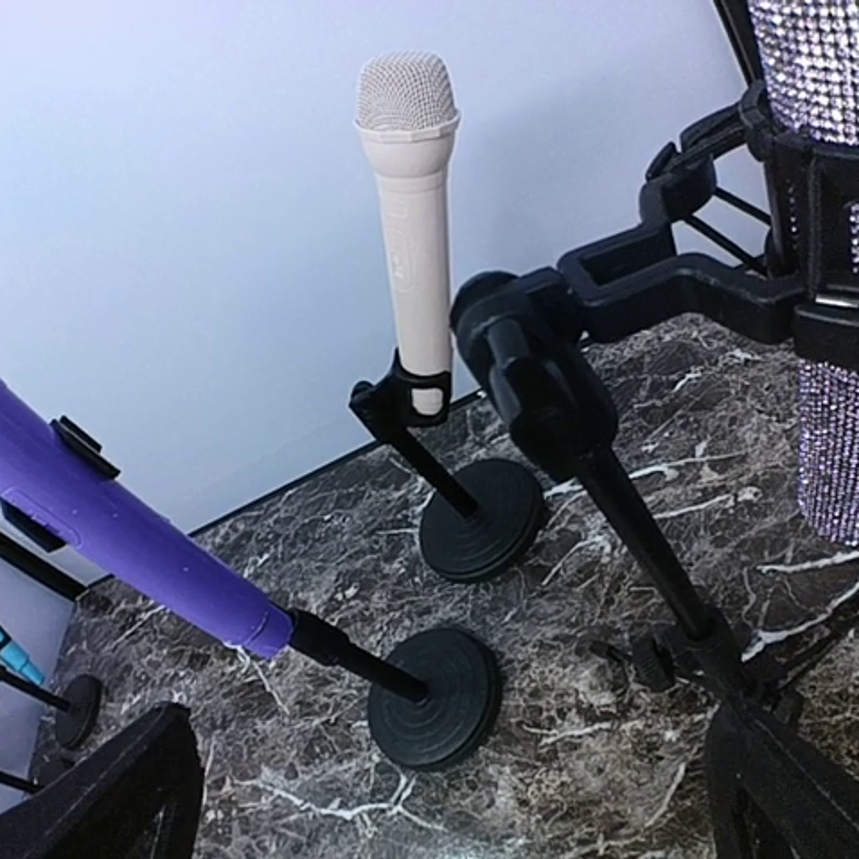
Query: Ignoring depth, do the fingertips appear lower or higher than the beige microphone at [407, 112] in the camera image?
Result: The fingertips are lower in the camera image.
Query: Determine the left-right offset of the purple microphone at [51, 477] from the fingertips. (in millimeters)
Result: Looks like 147 mm left.
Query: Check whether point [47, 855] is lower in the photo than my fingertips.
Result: Yes.
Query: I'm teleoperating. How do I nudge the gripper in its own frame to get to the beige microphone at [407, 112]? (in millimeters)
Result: It's 21 mm left, 108 mm up and 218 mm forward in the gripper's frame.
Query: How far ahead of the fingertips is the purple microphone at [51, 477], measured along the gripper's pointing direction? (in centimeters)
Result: Something like 10.4 cm.
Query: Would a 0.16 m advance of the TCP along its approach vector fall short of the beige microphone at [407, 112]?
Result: Yes.
